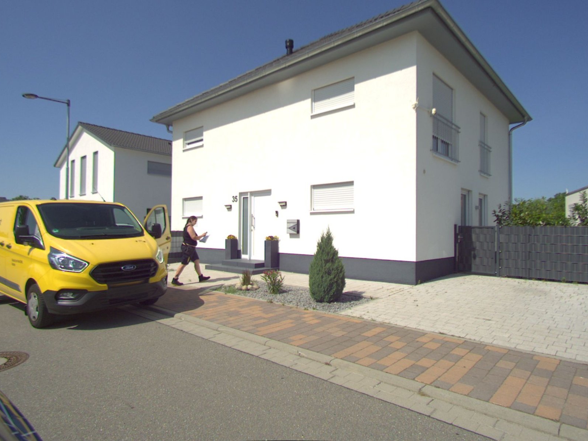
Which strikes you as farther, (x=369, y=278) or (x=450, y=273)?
(x=450, y=273)

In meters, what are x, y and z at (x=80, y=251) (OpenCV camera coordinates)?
(-3.10, 0.43, 5.29)

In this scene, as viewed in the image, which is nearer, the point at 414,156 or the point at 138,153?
the point at 414,156

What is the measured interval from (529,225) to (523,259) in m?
0.82

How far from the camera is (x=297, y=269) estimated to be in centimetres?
1053

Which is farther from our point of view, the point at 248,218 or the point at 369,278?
the point at 248,218

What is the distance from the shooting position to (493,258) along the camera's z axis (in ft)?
31.0

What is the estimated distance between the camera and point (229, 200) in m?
12.7

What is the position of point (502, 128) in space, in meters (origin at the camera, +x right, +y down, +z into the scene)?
(7.94, -3.42, 14.10)

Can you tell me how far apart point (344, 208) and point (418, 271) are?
96.2 inches

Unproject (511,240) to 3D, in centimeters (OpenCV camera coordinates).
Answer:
(539, 48, 916)

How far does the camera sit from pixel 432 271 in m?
8.85

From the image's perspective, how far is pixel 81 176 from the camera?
2218 cm

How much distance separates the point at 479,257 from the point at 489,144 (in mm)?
4992

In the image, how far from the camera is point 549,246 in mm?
8548

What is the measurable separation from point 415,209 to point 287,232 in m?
3.92

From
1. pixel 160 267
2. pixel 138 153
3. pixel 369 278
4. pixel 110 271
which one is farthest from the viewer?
pixel 138 153

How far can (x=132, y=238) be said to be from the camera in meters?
6.14

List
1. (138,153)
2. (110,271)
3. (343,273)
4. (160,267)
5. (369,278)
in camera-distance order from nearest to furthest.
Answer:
1. (110,271)
2. (160,267)
3. (343,273)
4. (369,278)
5. (138,153)

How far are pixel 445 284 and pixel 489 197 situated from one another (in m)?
5.89

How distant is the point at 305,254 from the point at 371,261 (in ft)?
7.15

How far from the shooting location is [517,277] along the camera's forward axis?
9058mm

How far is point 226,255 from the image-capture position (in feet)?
40.0
